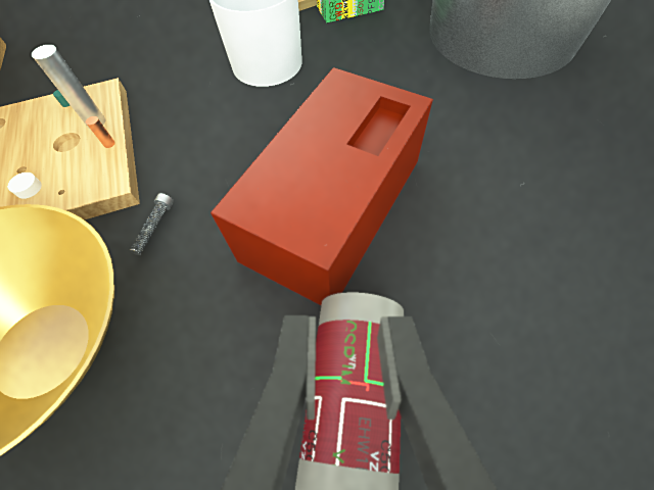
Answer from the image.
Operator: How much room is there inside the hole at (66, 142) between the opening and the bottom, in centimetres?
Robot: 0.7 centimeters
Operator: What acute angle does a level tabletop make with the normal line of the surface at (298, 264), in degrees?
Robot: 0°
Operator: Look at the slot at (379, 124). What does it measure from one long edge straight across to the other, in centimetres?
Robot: 2.2 centimeters
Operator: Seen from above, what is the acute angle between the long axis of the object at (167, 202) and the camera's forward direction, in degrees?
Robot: 18°
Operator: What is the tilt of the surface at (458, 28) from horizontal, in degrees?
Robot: 87°
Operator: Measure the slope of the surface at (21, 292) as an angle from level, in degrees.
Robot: 48°
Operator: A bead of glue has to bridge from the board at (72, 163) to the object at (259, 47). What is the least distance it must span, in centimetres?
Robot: 10.3 centimeters
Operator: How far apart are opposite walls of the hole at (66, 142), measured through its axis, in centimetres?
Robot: 2.2 centimeters
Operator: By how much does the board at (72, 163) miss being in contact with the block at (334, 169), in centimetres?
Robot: 9.9 centimeters
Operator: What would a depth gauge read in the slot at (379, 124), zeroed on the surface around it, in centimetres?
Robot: 0.9 centimeters
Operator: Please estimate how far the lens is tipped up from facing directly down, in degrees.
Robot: 30°
